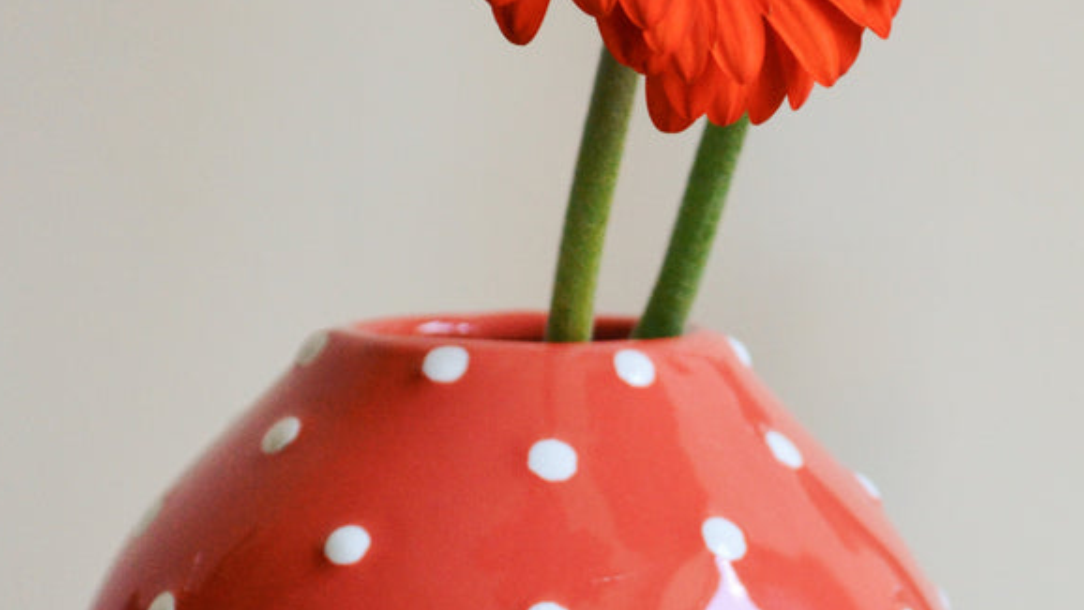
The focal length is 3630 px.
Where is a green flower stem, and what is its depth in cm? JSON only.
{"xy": [591, 201], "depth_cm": 59.5}
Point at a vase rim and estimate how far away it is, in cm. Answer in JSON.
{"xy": [507, 331], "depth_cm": 65.0}
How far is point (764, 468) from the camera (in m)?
0.606
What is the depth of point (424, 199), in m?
0.816
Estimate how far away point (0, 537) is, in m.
0.828
